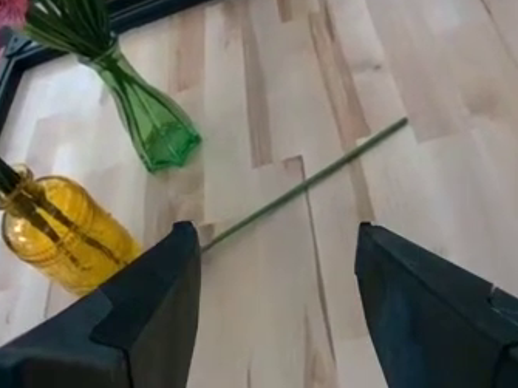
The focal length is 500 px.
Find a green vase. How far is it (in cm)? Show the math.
Pixel: (156, 121)
Edges: (122, 120), (166, 95)
Size in the image = √((166 - 122)² + (120 - 95)²) = 51 px
Physical size ≈ 4.4 cm
Distance from the camera = focal length × physical size / size in the image = 500 × 4.4 / 51 = 43.1 cm
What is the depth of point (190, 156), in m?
0.46
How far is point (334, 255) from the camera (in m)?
0.35
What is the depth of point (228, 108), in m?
0.48
